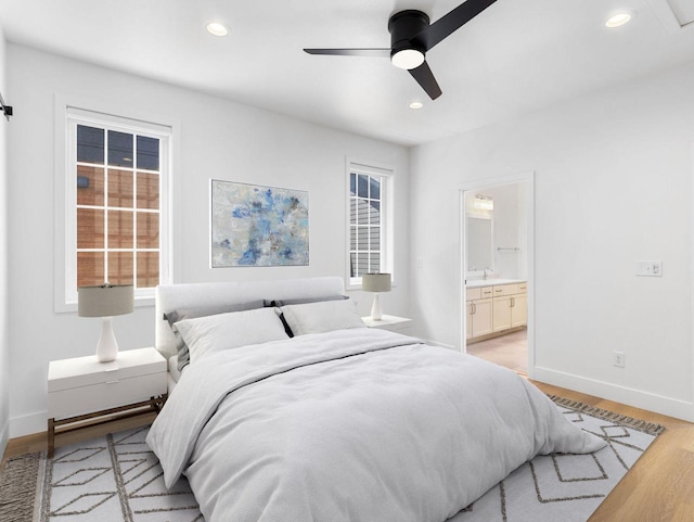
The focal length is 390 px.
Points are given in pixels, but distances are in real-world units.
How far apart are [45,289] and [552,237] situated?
438cm

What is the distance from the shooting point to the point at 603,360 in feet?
11.6

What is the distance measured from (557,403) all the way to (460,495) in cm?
201

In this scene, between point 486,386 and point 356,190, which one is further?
point 356,190

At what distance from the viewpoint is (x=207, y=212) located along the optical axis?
11.8 feet

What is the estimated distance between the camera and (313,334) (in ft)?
9.65

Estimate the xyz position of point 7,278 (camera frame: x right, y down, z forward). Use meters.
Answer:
(-2.33, 0.12, 2.68)

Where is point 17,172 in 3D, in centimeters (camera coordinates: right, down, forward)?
(-232, -63, 276)

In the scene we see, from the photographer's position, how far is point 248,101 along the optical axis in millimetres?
3730

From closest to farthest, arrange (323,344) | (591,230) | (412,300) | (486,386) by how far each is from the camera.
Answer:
(486,386) < (323,344) < (591,230) < (412,300)

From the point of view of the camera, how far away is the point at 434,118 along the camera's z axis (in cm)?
422

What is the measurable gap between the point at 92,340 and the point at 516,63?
3.89 meters

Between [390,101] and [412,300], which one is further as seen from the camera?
[412,300]

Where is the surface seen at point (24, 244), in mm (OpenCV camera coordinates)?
(-2292, -116, 2783)

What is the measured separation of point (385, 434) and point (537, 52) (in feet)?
9.14

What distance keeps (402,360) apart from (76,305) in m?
2.46

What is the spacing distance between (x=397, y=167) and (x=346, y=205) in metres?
1.08

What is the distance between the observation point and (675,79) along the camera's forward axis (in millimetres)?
3094

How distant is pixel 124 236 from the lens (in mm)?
3305

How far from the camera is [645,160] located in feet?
10.6

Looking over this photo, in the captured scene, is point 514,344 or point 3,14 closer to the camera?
point 3,14

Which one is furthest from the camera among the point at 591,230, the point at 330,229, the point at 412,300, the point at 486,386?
the point at 412,300

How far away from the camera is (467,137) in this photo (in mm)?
4637
